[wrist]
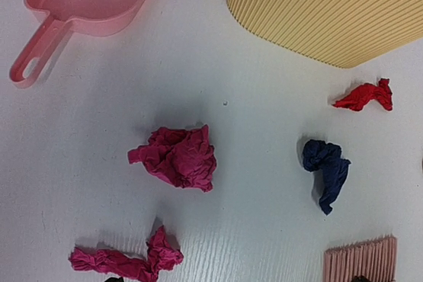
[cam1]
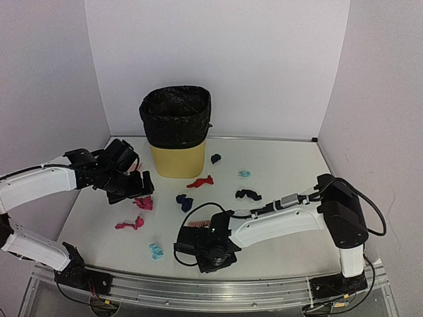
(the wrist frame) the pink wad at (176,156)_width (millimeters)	73
